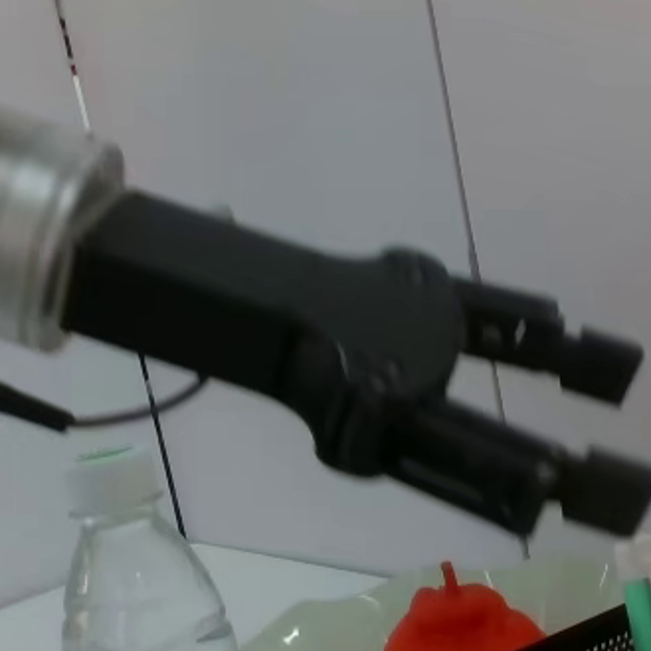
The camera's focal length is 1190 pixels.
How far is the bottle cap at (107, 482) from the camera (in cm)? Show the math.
Physical size ≈ 3.0 cm
Edge pixels: (67, 490), (156, 473)
Size in pixels = √((156 − 67)² + (490 − 473)²) = 91 px
Depth = focal length × physical size / size in pixels = 1190 × 3.0 / 91 = 39.2 cm
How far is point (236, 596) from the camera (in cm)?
83.1
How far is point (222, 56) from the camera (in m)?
0.782
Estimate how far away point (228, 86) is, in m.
0.787
